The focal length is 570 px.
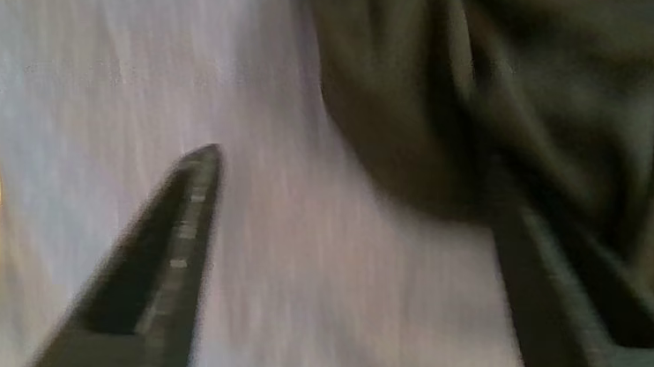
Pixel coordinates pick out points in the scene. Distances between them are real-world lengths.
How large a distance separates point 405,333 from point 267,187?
0.167 feet

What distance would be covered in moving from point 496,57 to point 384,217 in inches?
1.81

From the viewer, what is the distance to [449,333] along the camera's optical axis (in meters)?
0.146

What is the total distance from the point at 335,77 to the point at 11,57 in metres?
0.085

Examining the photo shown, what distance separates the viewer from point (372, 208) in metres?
0.138

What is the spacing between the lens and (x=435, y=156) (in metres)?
0.123

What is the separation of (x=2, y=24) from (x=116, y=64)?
35 mm

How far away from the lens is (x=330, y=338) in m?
0.143

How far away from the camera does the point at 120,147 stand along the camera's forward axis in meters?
0.137

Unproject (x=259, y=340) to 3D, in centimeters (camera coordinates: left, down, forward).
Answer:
(1.7, 3.9, 14.3)

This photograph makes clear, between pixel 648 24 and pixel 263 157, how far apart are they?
0.083m

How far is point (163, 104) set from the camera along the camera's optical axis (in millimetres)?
135

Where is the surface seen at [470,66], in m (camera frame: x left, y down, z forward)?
(-0.028, -0.023, 0.114)

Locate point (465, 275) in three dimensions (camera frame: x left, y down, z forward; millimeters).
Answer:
(-34, 23, 144)

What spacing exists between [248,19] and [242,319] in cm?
7.2

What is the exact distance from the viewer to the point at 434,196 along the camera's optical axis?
13.2cm

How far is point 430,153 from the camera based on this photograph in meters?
0.122

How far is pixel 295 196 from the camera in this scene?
135 mm
